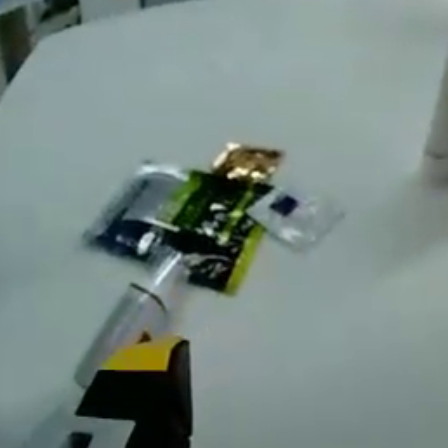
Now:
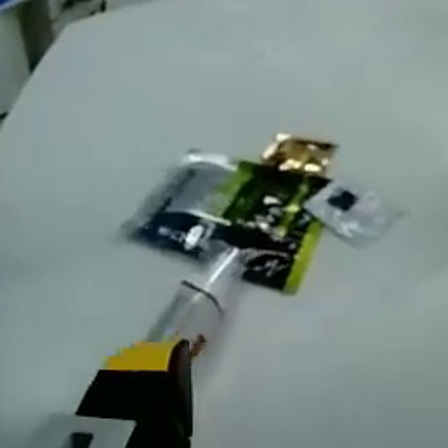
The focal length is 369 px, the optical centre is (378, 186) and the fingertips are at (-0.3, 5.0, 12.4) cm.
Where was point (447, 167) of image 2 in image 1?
[391, 171]
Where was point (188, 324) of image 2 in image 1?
[134, 323]
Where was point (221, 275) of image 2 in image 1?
[166, 277]
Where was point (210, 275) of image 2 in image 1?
[156, 278]
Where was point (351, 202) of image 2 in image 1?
[292, 207]
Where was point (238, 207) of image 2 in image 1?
[187, 214]
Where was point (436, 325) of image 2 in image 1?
[373, 325]
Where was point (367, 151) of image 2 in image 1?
[316, 158]
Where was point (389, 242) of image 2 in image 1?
[328, 244]
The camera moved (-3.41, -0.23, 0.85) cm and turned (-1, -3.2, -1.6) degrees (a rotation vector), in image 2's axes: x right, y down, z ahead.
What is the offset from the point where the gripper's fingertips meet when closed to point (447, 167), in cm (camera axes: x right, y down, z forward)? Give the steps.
In image 1: (391, 171)
Lens distortion: small
Corrected for the turn = (391, 171) rotated by (1, 3.2, 1.6) degrees = (412, 165)
Parallax in x = 412 − 447 = -35 px
Pixels from centre = 412 − 378 = 34 px
Depth = (focal length × move right − pixels from centre × move ahead) ÷ parallax = (369 × (-3.41) − 34 × 0.85) ÷ (-35) = (-1258.29 − 28.9) ÷ (-35) = -1287.19 ÷ (-35) = 36.8 cm
Right of the camera = (x − centre x) × depth ÷ focal length = (447 − 378) × 36.8 ÷ 369 = 6.9 cm
Down from the camera = (y − centre y) × depth ÷ focal length = (167 − 186) × 36.8 ÷ 369 = -1.9 cm
From the fingertips = (right, down, depth) − fingertips = (6.9, -1.9, 36.8) − (-0.3, 5.0, 12.4) = (7.2, -6.9, 24.4) cm
Between the fingers? no
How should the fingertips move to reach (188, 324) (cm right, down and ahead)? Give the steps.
In image 1: (134, 323)
Lens distortion: too large to triangulate
Depth ≈ 18.2 cm
Right of the camera ≈ -10.9 cm
Down from the camera ≈ 8.0 cm
From the fingertips = (right, down, depth) − fingertips = (-10.9, 8.0, 18.2) − (-0.3, 5.0, 12.4) = (-10.6, 3.0, 5.8) cm
Between the fingers? no
